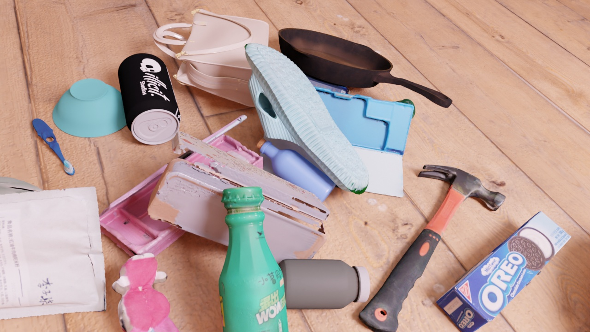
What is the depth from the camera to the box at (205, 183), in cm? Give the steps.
Edges: (160, 176), (324, 243)
Physical span across the view ≈ 21.9 cm
Span in the image = √((324 - 160)² + (243 - 176)²) = 177 px
Focal length ≈ 420 px
Distance from the camera = focal length × physical span / span in the image = 420 × 21.9 / 177 = 52.0 cm
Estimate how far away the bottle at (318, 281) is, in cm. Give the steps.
Edges: (284, 284), (370, 284)
Physical span across the view ≈ 10.6 cm
Span in the image = 370 - 284 = 86 px
Distance from the camera = focal length × physical span / span in the image = 420 × 10.6 / 86 = 51.8 cm
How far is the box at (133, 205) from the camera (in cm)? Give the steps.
Edges: (99, 222), (247, 116)
Physical span across the view ≈ 24.4 cm
Span in the image = √((247 - 99)² + (222 - 116)²) = 182 px
Distance from the camera = focal length × physical span / span in the image = 420 × 24.4 / 182 = 56.3 cm
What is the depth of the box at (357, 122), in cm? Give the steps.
Edges: (256, 107), (409, 130)
Physical span across the view ≈ 25.9 cm
Span in the image = √((409 - 256)² + (130 - 107)²) = 155 px
Distance from the camera = focal length × physical span / span in the image = 420 × 25.9 / 155 = 70.2 cm
